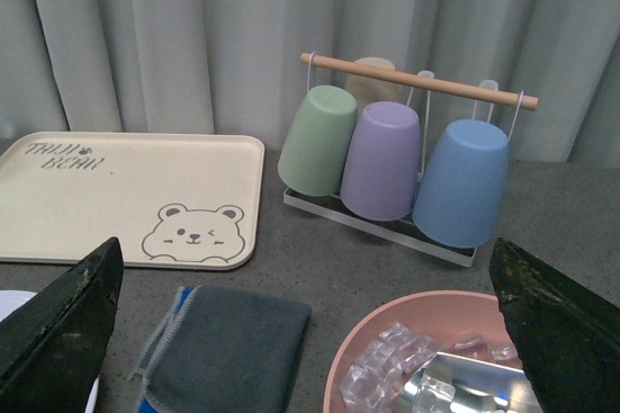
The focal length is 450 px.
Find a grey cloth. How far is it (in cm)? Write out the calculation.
Position in the image: (226, 350)
Opposite edges: (143, 349), (300, 349)
Size in pixels = 300 - 143 = 157 px
Real size: about 13.7 cm
Distance = focal length * real size / size in pixels = 450 * 13.7 / 157 = 39.3 cm
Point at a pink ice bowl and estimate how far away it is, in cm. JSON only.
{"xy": [359, 340], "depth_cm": 31.3}
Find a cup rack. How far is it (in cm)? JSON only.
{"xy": [427, 82], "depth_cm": 48.9}
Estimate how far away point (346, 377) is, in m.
0.311
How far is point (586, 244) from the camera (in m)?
0.516
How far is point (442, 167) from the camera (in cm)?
41.8
